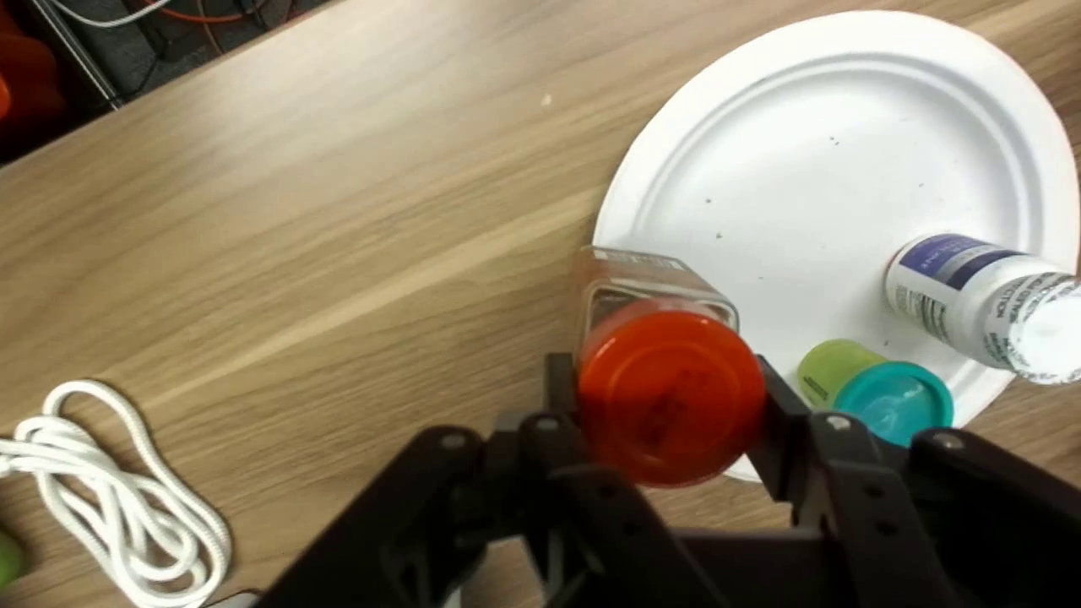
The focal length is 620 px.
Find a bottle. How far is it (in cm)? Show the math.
Pixel: (983, 301)
Edge pixels: (972, 358), (1008, 249)
Span in pixels = √((1008 − 972)² + (358 − 249)²) = 115 px
True span ≈ 4.5 cm
Distance from the camera = focal length × true span ÷ span in pixels = 620 × 4.5 ÷ 115 = 24.3 cm
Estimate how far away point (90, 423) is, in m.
0.325
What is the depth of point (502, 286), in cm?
30.4
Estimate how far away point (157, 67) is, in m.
1.342
